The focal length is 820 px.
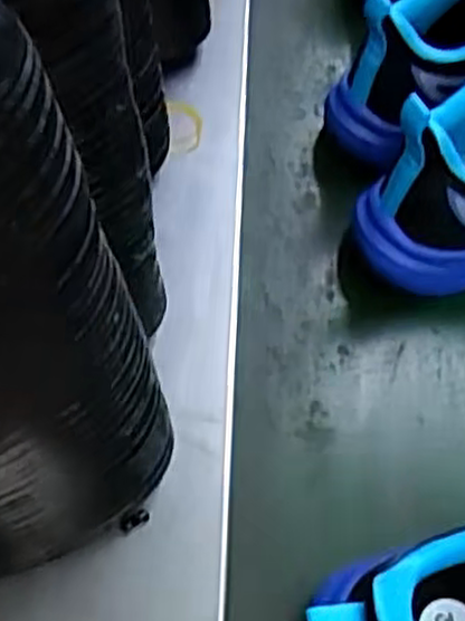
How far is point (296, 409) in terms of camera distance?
45.0cm

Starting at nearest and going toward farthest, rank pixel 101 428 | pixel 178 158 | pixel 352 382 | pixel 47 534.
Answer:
1. pixel 101 428
2. pixel 47 534
3. pixel 352 382
4. pixel 178 158

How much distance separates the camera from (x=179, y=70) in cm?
55.5

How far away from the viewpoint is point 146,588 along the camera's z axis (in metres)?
0.381

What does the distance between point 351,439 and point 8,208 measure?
0.915 ft

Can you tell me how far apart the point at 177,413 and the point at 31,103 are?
23.9cm

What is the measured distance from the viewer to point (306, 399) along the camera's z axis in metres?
0.453

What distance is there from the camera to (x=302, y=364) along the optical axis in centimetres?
46.4

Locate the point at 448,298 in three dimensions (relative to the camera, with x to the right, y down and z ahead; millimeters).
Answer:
(126, -7, 491)

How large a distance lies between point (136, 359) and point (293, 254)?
0.709 feet

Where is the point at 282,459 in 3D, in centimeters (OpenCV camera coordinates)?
(2.6, 7.8, 43.6)

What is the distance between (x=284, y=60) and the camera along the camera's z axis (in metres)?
0.619

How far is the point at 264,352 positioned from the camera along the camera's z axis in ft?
1.538

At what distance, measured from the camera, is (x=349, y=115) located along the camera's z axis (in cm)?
51.9

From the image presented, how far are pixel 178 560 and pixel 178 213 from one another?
20.4 cm

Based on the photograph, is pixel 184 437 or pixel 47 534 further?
pixel 184 437

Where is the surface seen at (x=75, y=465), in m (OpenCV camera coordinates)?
(-0.062, 0.061, 0.321)

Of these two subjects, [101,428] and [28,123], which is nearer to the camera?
[28,123]

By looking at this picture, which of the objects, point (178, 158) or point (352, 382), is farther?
point (178, 158)

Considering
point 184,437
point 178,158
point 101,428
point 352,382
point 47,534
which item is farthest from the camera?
point 178,158

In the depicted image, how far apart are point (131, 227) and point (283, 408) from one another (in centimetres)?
14.7

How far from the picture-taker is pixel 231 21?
23.40 inches

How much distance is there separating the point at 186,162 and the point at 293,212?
7.5cm
